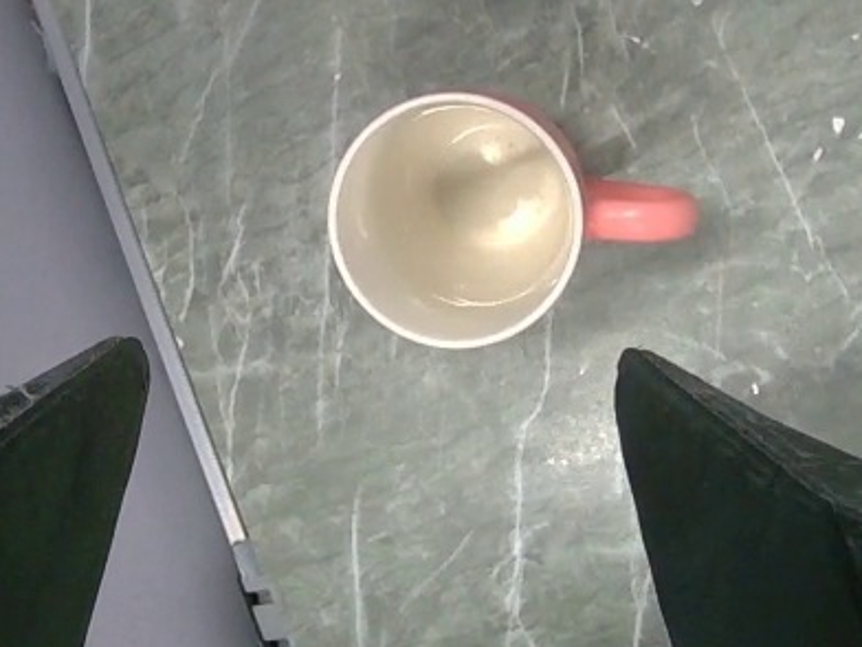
Prompt: If this photo were rotated 90 degrees counterclockwise, would the handle be below or above the salmon mug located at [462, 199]?
A: below
B: above
Response: B

Prompt: To make the centring error on the handle worse, should the camera be rotated right or left?
A: left
B: right
Response: A

